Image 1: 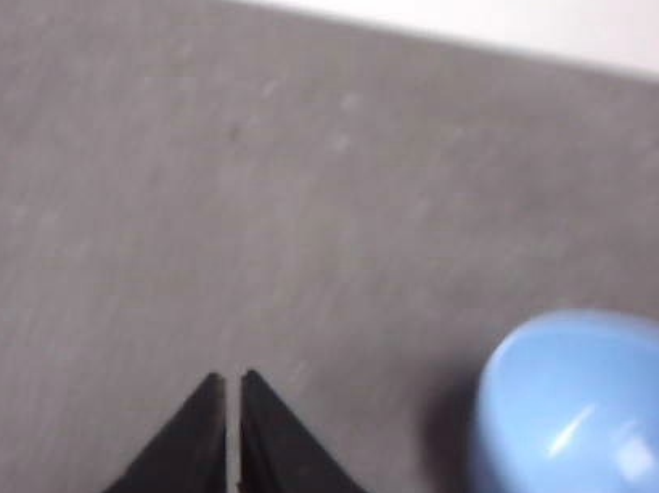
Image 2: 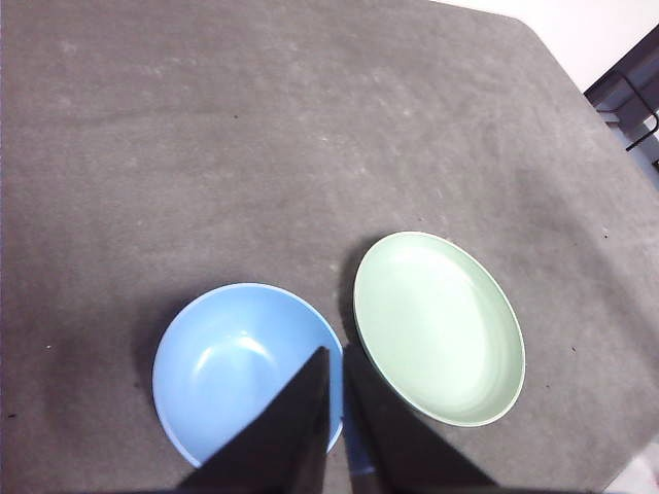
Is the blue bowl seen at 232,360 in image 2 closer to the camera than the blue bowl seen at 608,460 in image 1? No.
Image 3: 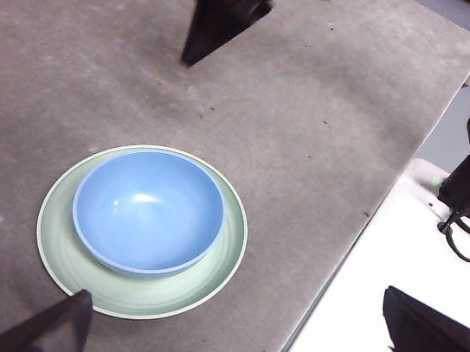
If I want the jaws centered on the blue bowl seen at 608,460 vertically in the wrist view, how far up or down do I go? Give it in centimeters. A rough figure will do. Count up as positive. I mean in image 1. -13
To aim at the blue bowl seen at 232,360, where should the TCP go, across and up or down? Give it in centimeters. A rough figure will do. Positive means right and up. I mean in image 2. [-8, -14]
